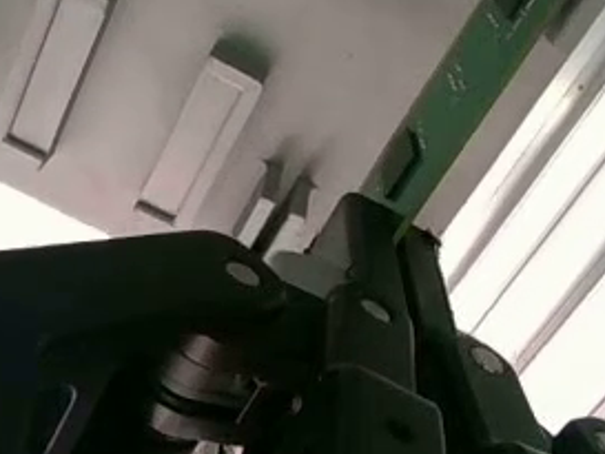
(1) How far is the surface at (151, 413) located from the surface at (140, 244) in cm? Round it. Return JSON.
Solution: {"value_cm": 2}
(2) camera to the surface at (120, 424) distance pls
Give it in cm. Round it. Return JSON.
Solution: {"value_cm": 11}
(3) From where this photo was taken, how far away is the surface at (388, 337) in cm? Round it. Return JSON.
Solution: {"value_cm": 12}
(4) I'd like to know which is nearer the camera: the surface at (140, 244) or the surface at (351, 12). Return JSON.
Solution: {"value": "surface at (140, 244)"}
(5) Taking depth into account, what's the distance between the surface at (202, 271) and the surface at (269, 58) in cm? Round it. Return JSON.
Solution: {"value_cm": 16}
